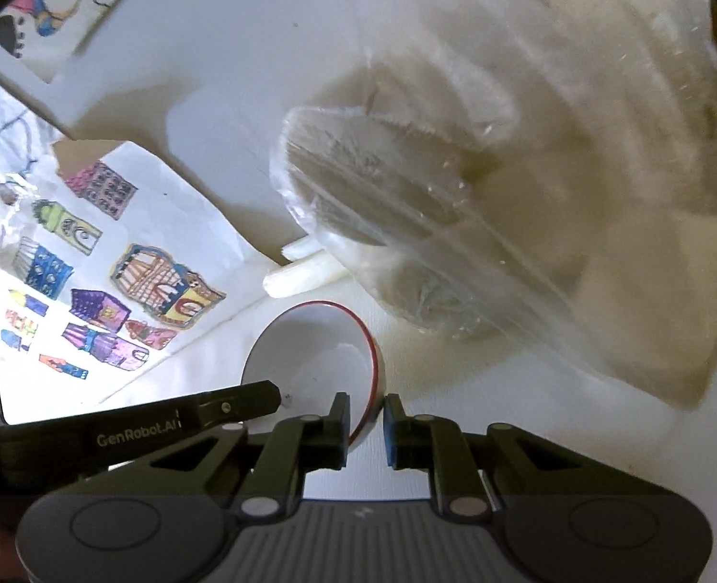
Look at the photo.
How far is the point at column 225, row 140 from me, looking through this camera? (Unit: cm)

Around 19 cm.

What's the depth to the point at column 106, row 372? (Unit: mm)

Around 369 mm.

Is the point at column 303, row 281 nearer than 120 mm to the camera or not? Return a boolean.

False

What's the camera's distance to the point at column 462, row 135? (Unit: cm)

Around 9 cm.

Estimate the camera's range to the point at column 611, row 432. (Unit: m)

Around 0.13 m.

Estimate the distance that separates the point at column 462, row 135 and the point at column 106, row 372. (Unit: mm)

Around 477 mm.

